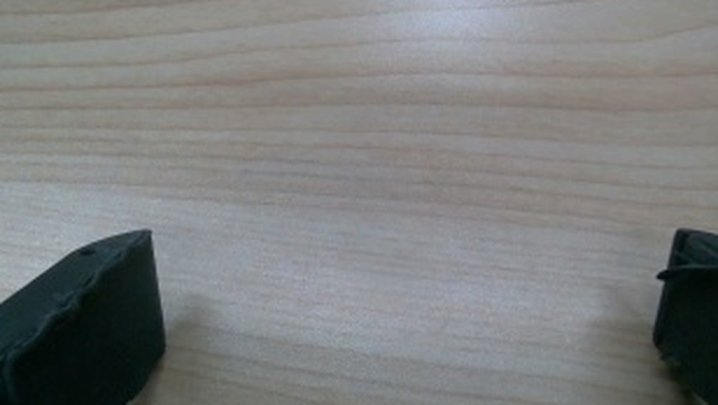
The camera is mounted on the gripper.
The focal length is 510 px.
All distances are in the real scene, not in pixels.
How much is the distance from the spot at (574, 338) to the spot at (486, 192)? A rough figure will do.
about 0.04 metres
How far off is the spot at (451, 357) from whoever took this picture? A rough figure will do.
about 0.10 metres
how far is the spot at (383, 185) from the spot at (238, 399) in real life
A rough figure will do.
about 0.05 metres
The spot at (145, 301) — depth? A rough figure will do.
about 0.08 metres
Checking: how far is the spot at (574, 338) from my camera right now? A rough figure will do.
about 0.10 metres
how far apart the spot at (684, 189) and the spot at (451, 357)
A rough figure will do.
about 0.07 metres
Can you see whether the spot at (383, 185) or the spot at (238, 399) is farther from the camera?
the spot at (383, 185)
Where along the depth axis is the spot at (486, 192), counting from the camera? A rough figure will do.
about 0.11 metres
